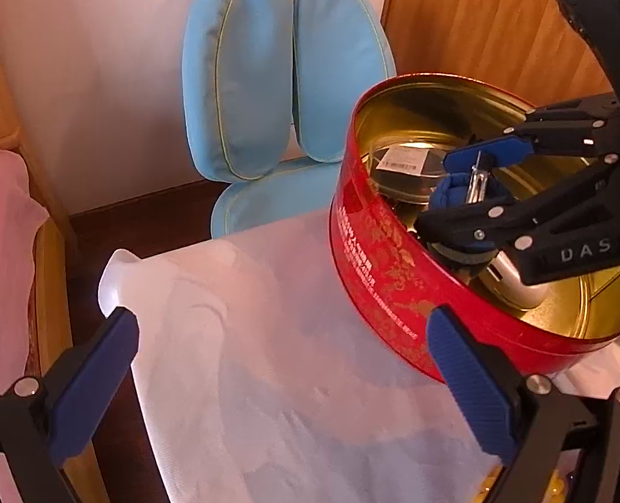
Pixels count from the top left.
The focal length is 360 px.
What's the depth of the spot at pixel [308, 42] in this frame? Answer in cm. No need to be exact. 56cm
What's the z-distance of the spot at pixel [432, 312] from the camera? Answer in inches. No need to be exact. 4in
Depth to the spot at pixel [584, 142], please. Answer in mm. 148mm
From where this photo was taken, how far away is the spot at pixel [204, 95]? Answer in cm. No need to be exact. 49cm
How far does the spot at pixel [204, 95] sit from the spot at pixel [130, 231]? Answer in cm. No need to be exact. 76cm
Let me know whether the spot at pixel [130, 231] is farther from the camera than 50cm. Yep
